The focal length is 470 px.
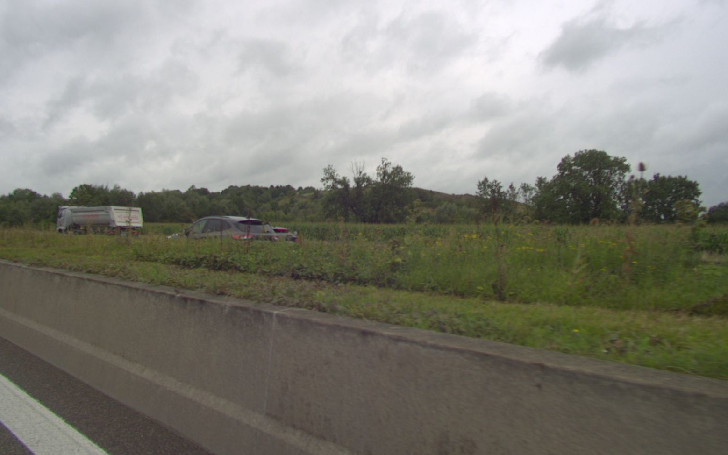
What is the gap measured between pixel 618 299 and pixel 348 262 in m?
2.43

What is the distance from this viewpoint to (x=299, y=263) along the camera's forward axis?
5109mm

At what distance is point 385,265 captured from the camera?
4.66 meters

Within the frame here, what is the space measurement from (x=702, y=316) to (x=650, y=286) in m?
0.61

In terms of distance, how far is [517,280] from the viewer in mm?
3788

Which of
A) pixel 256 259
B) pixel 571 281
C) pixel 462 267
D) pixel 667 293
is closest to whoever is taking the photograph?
pixel 667 293

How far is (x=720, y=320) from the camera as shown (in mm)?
2611

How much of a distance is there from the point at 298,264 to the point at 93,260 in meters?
3.73

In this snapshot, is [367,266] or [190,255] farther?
[190,255]

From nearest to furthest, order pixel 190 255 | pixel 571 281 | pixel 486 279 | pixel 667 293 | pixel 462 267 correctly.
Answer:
pixel 667 293 < pixel 571 281 < pixel 486 279 < pixel 462 267 < pixel 190 255

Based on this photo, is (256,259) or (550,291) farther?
(256,259)

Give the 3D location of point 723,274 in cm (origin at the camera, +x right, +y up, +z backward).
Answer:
(246, -32, -337)

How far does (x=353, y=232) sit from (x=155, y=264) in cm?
302

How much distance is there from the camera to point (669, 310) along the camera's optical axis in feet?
9.55

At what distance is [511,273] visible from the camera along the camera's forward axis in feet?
13.0

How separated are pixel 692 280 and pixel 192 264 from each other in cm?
544

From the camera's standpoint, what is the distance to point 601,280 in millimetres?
3589

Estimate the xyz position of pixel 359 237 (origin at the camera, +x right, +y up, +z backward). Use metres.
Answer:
(-0.06, -0.12, -5.75)

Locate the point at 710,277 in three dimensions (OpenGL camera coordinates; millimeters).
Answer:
(2273, -318, -3226)

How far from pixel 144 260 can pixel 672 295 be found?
6.74 m

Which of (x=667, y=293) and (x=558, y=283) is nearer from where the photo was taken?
(x=667, y=293)

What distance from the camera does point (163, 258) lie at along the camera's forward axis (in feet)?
22.2

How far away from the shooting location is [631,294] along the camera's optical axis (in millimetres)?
3280
